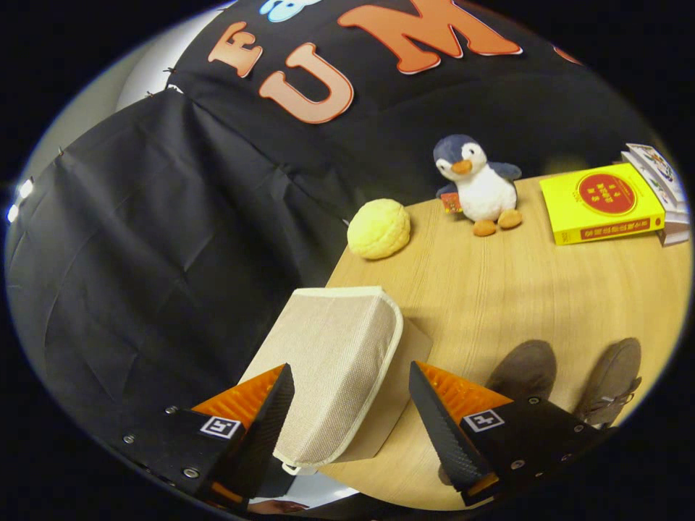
How far away from the viewer does the yellow bun-shaped toy located at (378, 228) sit? A rough figure will do. 533 mm
Find the distance between the beige fabric storage box located at (331, 340) and the plush penguin located at (479, 188). A rough figure will do. 406 mm
Tell me if point (235, 276) is beyond 300 mm from the camera. yes
How far is the beige fabric storage box located at (331, 340) from where the picture was taken? A rough figure will do. 264 mm
